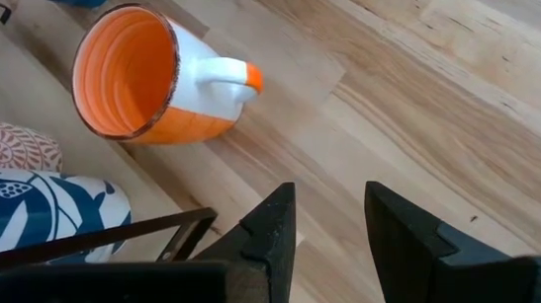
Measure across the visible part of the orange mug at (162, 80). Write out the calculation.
Real size: about 7.7 cm
Opposite edges: (130, 141), (189, 33)
Size in the image = sqrt((189 - 130)^2 + (141 - 33)^2) = 123 px
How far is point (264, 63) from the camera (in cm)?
28.5
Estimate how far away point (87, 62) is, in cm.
21.3
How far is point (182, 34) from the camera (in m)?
0.20
